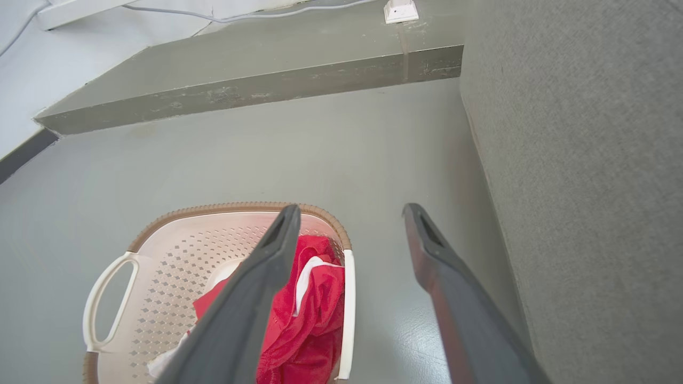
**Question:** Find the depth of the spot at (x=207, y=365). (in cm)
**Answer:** 5.4 cm

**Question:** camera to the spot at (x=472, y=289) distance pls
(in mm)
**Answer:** 69 mm

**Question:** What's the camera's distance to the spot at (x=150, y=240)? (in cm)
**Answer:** 33.3 cm

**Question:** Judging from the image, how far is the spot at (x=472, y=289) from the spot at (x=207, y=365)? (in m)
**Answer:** 0.065 m

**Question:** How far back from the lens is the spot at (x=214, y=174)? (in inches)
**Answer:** 21.6 in

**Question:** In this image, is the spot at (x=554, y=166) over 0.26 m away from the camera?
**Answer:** nope

